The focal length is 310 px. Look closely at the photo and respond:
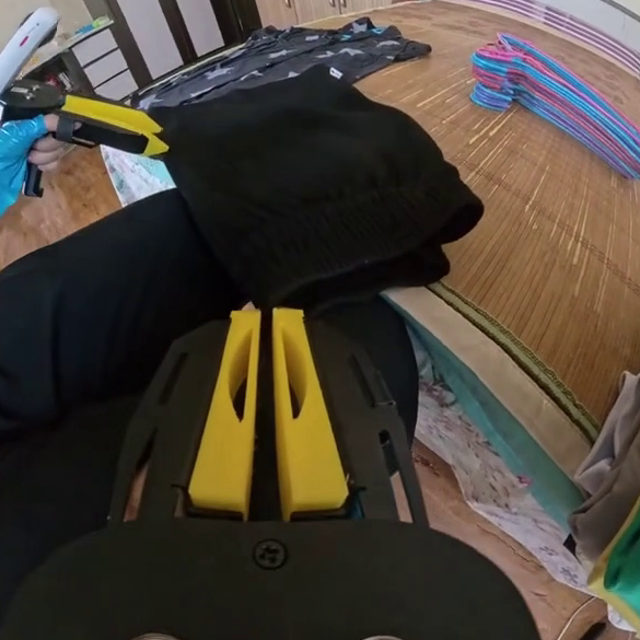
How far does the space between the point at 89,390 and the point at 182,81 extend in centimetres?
86.0

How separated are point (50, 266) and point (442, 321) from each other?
38.0 centimetres

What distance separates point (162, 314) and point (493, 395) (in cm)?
32.2

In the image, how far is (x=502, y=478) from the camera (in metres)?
0.311

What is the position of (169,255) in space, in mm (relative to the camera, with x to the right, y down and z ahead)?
(-157, -69, 290)

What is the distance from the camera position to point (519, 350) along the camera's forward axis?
24.6 cm

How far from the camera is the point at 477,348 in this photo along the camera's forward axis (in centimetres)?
24.6

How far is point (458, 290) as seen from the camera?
274 mm

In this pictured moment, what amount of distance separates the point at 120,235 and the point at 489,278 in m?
0.378

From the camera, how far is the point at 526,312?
0.263 meters

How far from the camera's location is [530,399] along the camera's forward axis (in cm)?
22.8

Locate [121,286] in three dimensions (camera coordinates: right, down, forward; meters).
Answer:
(-0.195, -0.034, 0.260)

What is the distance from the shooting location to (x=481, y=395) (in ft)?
0.802

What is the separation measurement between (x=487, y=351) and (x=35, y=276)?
1.417ft

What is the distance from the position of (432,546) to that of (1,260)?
8.406 feet

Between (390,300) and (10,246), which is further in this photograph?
(10,246)

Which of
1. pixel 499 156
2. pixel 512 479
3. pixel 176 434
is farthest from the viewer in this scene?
pixel 499 156

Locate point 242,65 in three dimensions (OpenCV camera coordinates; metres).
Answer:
(-0.186, -0.706, 0.655)

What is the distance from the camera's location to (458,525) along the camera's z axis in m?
0.684

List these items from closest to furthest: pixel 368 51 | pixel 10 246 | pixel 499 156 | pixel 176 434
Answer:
pixel 176 434, pixel 499 156, pixel 368 51, pixel 10 246

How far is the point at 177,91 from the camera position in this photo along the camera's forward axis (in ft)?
1.990

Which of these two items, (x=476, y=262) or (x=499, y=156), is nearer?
(x=476, y=262)
